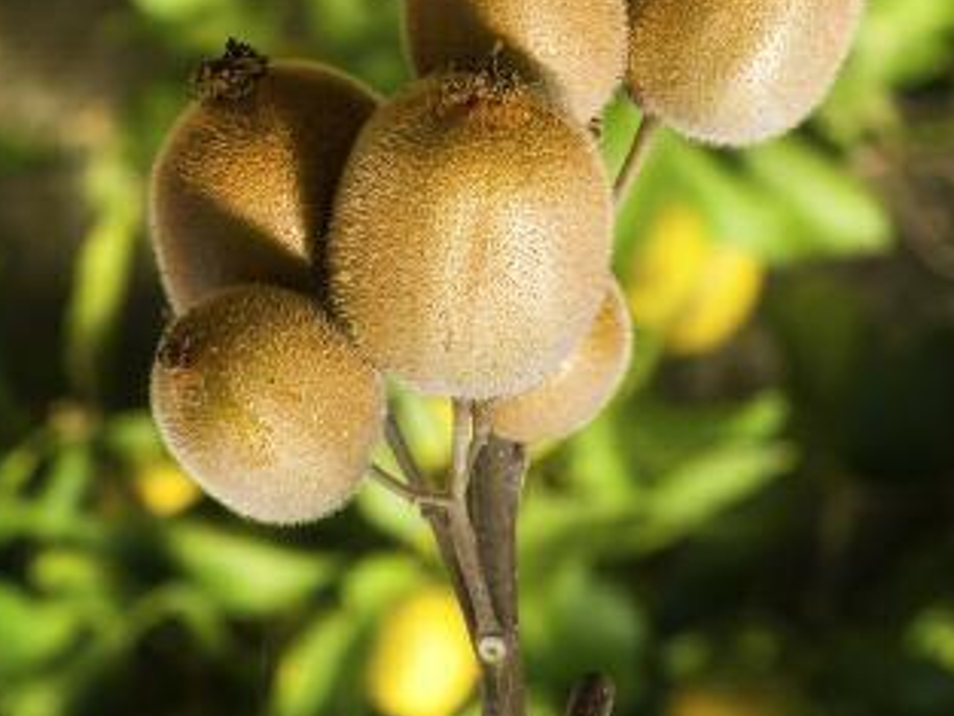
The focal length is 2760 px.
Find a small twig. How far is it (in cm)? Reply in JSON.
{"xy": [467, 543], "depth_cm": 48.9}
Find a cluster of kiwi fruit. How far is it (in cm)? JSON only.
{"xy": [492, 16], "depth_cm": 49.6}
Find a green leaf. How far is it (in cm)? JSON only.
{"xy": [665, 492], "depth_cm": 80.5}
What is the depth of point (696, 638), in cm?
90.2
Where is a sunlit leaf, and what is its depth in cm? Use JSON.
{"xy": [102, 269], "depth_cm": 99.3}
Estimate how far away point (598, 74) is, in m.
0.505
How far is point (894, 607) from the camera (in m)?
0.915
